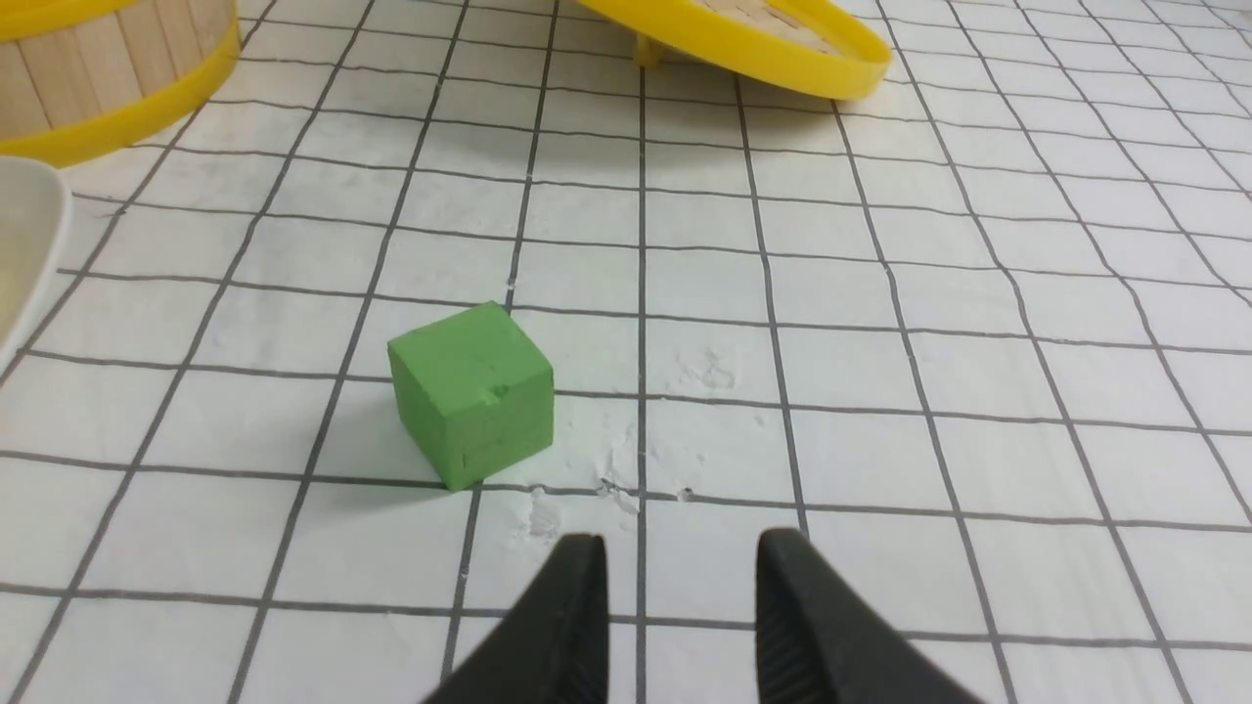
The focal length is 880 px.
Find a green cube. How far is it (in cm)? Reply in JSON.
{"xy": [471, 370], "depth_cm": 24.0}
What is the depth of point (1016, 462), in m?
0.281
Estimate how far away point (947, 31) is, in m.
0.517
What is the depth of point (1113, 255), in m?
0.367
